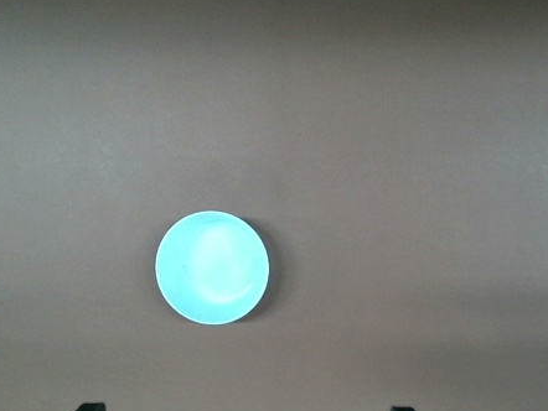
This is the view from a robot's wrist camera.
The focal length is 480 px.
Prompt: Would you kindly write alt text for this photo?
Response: A light turquoise bowl sits alone on a plain grayish-brown surface, seen from above.

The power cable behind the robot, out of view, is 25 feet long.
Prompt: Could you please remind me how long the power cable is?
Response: 25 feet

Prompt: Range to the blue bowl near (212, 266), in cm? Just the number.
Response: 54.0

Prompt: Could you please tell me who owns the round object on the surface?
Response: Sorry, the photo can't show that.

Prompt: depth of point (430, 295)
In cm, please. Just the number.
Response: 51.8

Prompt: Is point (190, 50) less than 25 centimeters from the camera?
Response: no

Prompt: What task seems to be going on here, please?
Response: Possibly picking up or moving the bowl.

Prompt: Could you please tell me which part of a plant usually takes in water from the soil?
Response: The roots

